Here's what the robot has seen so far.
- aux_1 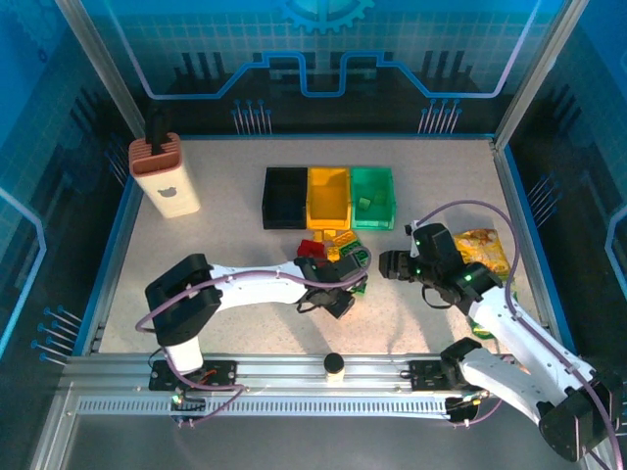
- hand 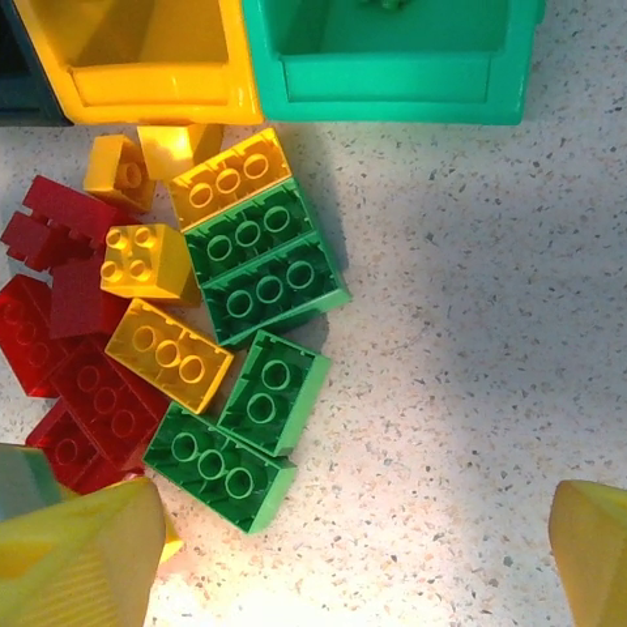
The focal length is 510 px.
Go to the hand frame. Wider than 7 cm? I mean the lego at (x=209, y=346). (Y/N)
N.
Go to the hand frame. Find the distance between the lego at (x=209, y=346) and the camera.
I'd say 24.3 cm.
